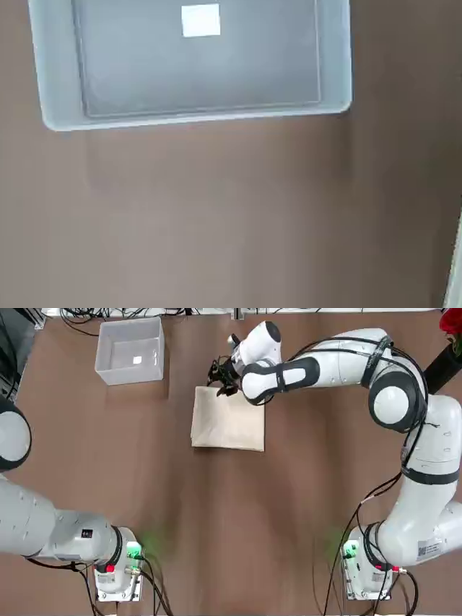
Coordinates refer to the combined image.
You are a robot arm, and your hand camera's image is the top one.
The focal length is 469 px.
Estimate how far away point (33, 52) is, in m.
0.566
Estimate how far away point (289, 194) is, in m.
0.599
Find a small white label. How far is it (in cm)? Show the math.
Pixel: (202, 19)
Edges: (182, 22), (218, 19)
Span in the image = √((218 - 182)² + (22 - 19)²) = 36 px
Physical span ≈ 4.5 cm
Depth = focal length · physical span / span in the image = 469 · 4.5 / 36 = 58.6 cm
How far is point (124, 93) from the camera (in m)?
0.579
